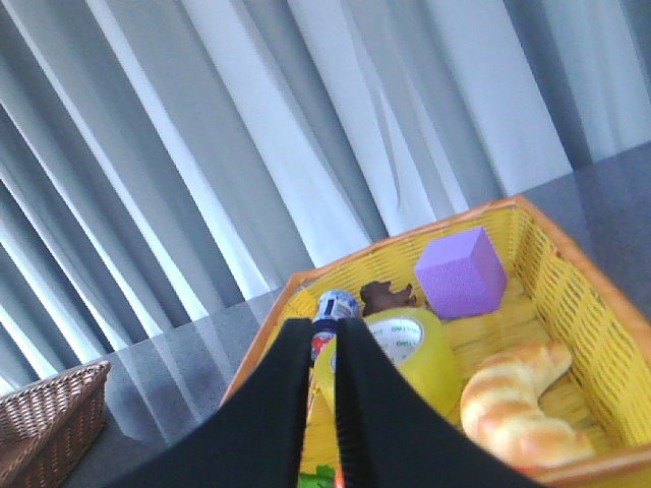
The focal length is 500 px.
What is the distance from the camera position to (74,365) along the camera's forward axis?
3.283 feet

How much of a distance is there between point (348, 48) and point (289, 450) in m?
0.709

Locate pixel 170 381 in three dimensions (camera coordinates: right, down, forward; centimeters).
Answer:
(-20.4, 20.1, 67.8)

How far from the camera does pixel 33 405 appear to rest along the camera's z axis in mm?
687

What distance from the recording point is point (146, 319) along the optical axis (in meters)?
0.909

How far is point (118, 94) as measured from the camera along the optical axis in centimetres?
79.6

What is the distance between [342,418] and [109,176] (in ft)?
2.691

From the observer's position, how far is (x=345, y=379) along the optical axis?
93 mm

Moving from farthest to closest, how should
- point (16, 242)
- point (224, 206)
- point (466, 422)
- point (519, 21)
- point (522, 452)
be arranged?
1. point (16, 242)
2. point (224, 206)
3. point (519, 21)
4. point (466, 422)
5. point (522, 452)

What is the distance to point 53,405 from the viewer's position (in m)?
0.678

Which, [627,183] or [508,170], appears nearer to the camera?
[627,183]

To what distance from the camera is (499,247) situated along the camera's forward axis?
1.804 feet

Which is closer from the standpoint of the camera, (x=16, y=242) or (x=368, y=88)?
(x=368, y=88)

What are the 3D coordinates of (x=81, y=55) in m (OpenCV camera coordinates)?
(-0.372, -0.273, 0.782)

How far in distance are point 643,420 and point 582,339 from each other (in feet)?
0.297

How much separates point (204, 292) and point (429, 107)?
0.489m

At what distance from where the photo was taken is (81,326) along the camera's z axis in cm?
93.6

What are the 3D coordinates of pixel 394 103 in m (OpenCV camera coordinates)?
(0.104, -0.186, 0.725)

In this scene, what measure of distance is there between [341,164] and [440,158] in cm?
15.6

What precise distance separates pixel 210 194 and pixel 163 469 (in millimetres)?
771

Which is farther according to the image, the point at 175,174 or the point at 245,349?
the point at 175,174

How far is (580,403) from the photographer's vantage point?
32.7 cm

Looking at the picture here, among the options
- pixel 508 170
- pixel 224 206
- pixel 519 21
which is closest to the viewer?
pixel 519 21
